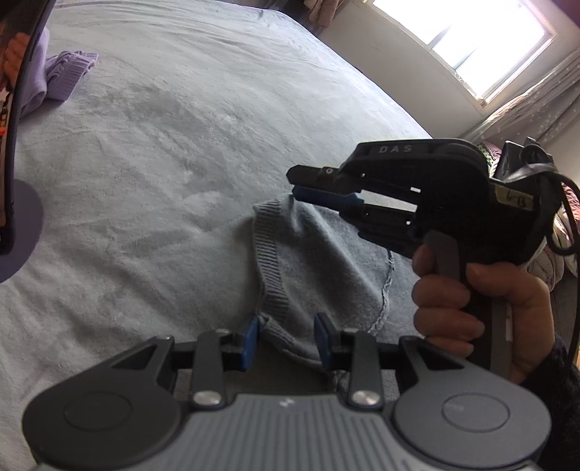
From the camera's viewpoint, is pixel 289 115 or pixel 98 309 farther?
pixel 289 115

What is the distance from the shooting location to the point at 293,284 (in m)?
0.195

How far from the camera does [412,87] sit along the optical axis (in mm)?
1743

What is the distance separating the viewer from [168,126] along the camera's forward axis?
0.217 meters

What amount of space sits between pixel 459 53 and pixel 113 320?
273.7cm

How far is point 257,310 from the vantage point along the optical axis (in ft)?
0.569

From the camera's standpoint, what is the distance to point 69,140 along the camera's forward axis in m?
0.153

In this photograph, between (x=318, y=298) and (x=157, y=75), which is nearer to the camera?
(x=318, y=298)

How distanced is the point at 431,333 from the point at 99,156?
0.260m

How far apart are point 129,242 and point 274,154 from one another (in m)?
0.185

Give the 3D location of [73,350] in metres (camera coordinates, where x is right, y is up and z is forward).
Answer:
(-0.111, -0.050, 0.104)

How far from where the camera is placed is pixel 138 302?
0.137m

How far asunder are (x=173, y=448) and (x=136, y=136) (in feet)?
0.762

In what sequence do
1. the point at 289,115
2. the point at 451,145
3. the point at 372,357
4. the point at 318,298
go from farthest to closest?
the point at 289,115 → the point at 318,298 → the point at 451,145 → the point at 372,357

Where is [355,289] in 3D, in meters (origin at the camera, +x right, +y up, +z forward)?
(0.059, -0.028, 0.222)

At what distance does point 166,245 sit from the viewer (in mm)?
163

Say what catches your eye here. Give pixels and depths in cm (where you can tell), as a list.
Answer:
- grey knit sweater [318,261]: 21.7 cm
- purple garment [65,75]
- grey bed cover [181,145]: 21.4 cm

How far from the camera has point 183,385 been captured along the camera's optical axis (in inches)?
4.95
